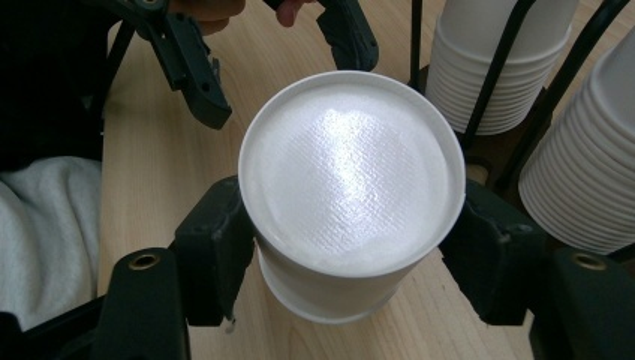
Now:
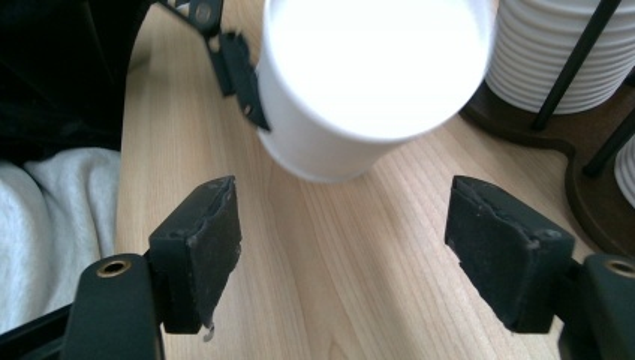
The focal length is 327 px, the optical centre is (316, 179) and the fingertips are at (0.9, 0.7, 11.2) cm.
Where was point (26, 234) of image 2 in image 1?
[18, 233]
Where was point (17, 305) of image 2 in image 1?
[20, 291]
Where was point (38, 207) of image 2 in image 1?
[21, 211]
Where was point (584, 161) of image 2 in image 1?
[497, 175]
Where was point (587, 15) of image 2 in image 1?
[489, 63]
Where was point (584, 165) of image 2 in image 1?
[497, 179]
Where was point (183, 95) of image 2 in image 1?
[160, 120]
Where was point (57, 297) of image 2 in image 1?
[52, 285]
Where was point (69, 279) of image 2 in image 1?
[60, 270]
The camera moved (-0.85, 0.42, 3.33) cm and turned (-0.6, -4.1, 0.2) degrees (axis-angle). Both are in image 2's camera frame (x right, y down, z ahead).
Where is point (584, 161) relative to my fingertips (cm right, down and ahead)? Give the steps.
Same point in image 1: (497, 175)
Lens distortion: small
With the camera's turn undone = (497, 175) rotated by (0.6, 4.1, -0.2) degrees = (529, 171)
Disparity in x = 529 − 584 = -55 px
Pixels from centre = 529 − 316 = 213 px
Depth = (focal length × move right − pixels from centre × move ahead) ÷ disparity = (327 × (-0.85) − 213 × 3.33) ÷ (-55) = (-277.95 − 709.29) ÷ (-55) = -987.24 ÷ (-55) = 17.9 cm
Right of the camera ≈ 14.9 cm
Down from the camera ≈ -1.0 cm
Offset = (right, down, depth) − fingertips = (14.9, -1.0, 17.9) − (0.9, 0.7, 11.2) = (14.0, -1.7, 6.7) cm
Between the fingers? no
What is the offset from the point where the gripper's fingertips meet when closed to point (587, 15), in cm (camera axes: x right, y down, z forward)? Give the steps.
Same point in image 1: (489, 63)
Lens distortion: small
With the camera's turn undone = (489, 63) rotated by (0.6, 4.1, -0.2) degrees = (521, 53)
Disparity in x = 521 − 587 = -66 px
Pixels from centre = 521 − 316 = 205 px
Depth = (focal length × move right − pixels from centre × move ahead) ÷ disparity = (327 × (-0.85) − 205 × 3.33) ÷ (-66) = (-277.95 − 682.65) ÷ (-66) = -960.6 ÷ (-66) = 14.6 cm
Right of the camera = (x − centre x) × depth ÷ focal length = (587 − 316) × 14.6 ÷ 327 = 12.1 cm
Down from the camera = (y − centre y) × depth ÷ focal length = (15 − 179) × 14.6 ÷ 327 = -7.3 cm
Offset = (right, down, depth) − fingertips = (12.1, -7.3, 14.6) − (0.9, 0.7, 11.2) = (11.2, -8.0, 3.4) cm
Between the fingers? no
